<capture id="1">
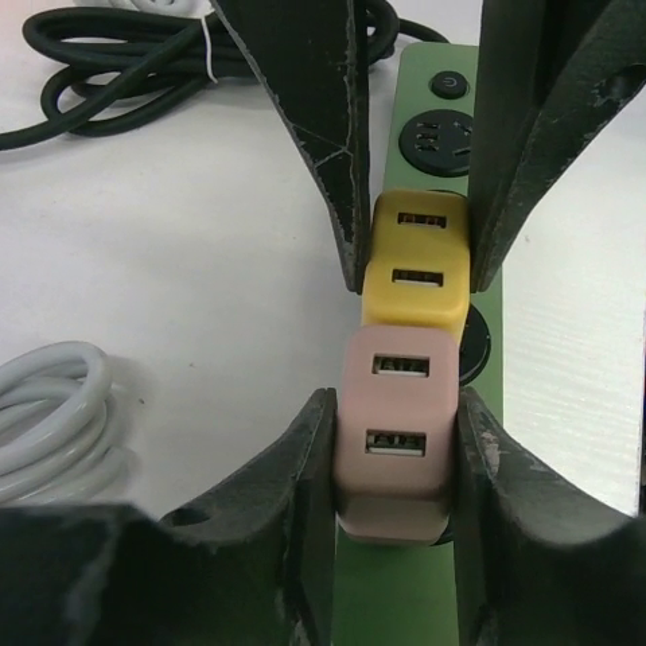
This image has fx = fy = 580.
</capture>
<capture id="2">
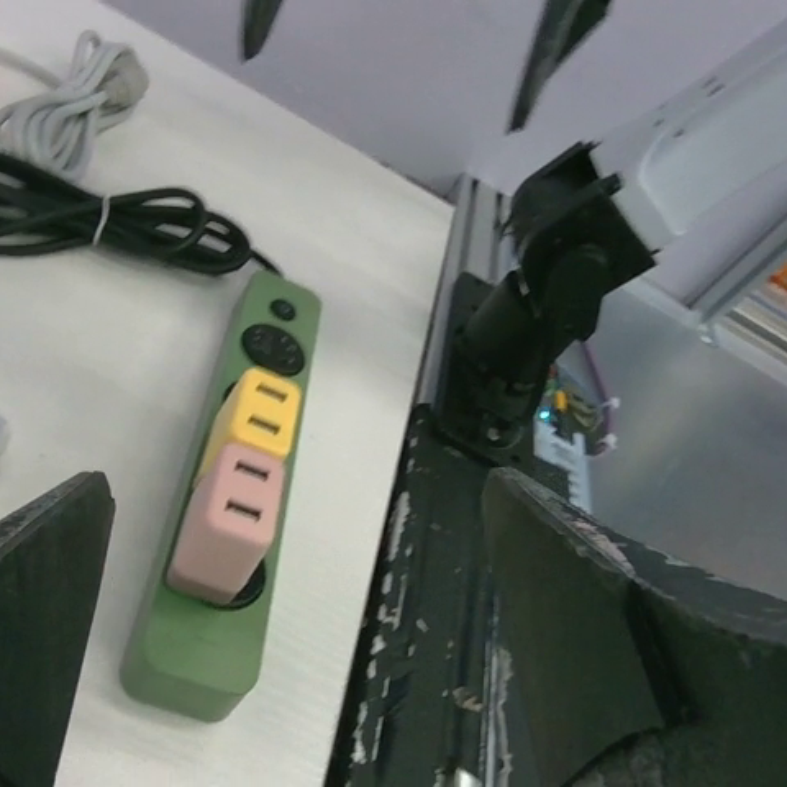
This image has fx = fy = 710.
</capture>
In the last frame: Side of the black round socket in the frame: left.
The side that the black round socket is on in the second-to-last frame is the right.
